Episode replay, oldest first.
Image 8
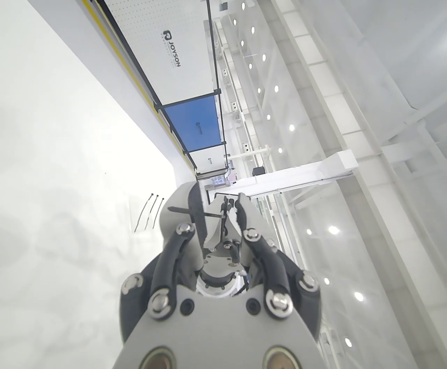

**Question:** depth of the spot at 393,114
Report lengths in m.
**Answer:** 2.29

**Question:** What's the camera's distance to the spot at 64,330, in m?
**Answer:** 0.18

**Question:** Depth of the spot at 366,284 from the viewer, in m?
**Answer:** 2.83

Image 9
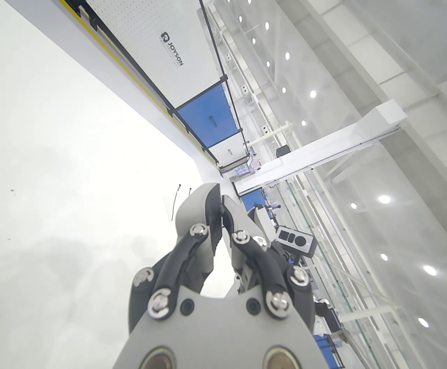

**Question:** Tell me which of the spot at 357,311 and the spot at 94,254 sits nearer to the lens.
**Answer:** spot at 94,254

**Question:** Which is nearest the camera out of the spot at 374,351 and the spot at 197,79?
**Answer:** spot at 197,79

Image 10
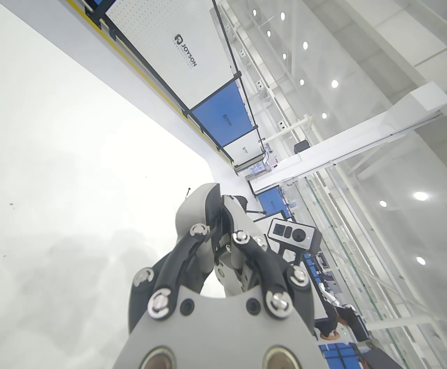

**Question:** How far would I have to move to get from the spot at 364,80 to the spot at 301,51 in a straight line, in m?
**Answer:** 2.01

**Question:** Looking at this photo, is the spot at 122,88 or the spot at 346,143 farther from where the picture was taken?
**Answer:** spot at 346,143

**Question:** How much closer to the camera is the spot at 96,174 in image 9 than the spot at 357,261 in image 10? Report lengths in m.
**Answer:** 4.03

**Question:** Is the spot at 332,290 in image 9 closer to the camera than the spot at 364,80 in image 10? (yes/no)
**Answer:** no

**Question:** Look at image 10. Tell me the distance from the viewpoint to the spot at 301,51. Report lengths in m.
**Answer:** 3.86

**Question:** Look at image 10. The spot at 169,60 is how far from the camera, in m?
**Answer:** 1.55

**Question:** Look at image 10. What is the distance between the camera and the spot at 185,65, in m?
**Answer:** 1.65

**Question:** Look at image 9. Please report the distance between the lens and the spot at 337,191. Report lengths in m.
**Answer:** 4.14

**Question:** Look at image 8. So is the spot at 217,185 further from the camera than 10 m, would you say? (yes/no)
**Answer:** no

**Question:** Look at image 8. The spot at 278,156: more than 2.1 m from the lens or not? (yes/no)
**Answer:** yes

